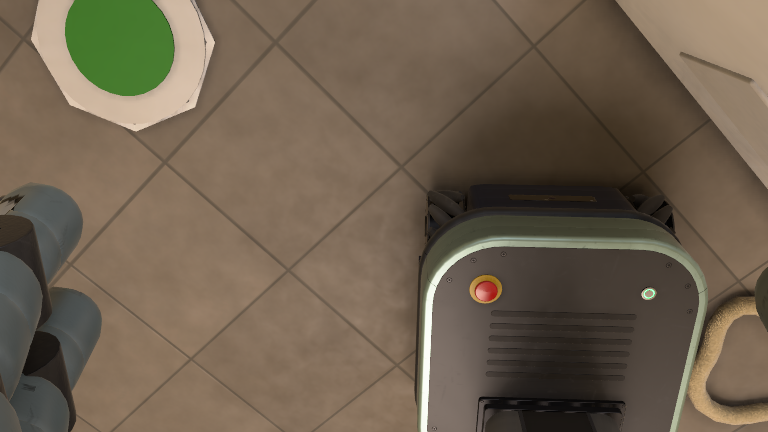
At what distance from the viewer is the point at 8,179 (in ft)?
3.816

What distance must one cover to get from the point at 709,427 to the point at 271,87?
111.9cm

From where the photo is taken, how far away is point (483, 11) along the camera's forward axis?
1.017 m

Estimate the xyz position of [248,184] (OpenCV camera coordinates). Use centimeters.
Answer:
(-24.6, -5.7, 114.9)

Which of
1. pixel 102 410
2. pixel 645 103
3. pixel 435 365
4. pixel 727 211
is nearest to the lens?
pixel 435 365

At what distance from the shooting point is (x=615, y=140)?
109.1 cm

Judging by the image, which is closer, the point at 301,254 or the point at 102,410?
the point at 301,254

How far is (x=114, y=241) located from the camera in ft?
3.952

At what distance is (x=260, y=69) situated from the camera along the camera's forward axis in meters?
1.067

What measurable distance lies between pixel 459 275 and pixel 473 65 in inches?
14.25

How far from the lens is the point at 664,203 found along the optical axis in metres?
1.067

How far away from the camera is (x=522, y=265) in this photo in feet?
2.995

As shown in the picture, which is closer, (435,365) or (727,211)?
(435,365)

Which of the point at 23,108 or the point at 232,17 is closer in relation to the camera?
the point at 232,17

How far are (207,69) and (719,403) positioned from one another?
3.911ft

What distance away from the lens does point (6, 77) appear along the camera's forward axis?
1.089 meters

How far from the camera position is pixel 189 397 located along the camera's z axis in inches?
52.88

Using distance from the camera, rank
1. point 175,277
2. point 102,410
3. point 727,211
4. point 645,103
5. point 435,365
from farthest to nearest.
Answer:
point 102,410
point 175,277
point 727,211
point 645,103
point 435,365

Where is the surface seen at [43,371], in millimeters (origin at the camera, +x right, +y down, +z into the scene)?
(-57, 26, 106)

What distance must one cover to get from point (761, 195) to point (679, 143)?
185 millimetres

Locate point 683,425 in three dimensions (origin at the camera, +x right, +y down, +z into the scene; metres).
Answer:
(0.625, 0.437, 1.322)

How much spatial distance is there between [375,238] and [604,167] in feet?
1.404

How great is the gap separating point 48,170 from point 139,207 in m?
0.172
